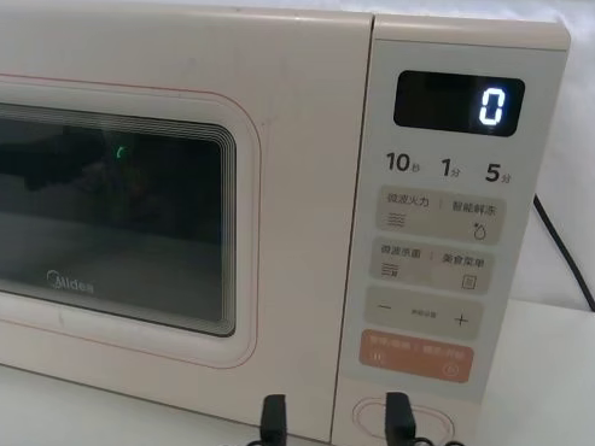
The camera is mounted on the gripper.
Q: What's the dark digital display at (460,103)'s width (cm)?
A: The dark digital display at (460,103): about 2.4 centimetres.
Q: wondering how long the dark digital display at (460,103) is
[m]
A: Looks like 0.053 metres.
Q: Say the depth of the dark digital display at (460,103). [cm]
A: 20.6 centimetres, roughly.
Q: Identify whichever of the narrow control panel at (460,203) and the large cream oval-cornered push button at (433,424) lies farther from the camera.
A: The large cream oval-cornered push button sits farther back.
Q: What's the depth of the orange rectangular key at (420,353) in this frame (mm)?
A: It's about 255 millimetres away.
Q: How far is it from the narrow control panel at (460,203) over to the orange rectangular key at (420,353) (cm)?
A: My estimate is 8.5 centimetres.
